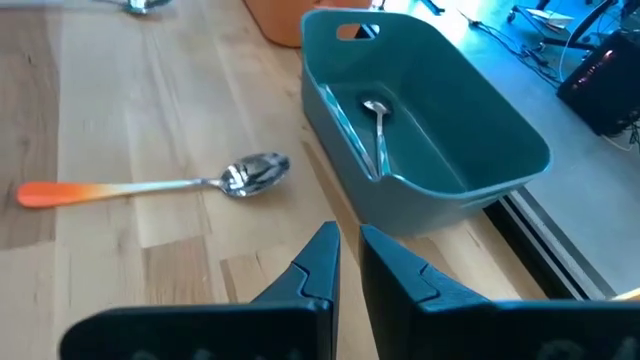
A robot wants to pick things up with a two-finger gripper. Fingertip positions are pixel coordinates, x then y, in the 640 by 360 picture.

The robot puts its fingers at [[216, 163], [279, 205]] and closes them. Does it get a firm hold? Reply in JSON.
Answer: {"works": true}

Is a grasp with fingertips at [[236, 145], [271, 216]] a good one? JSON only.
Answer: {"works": true}

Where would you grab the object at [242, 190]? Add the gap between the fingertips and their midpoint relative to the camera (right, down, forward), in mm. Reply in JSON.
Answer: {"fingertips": [[248, 153], [257, 208]], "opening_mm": 51, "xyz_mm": [-56, -1, 247]}

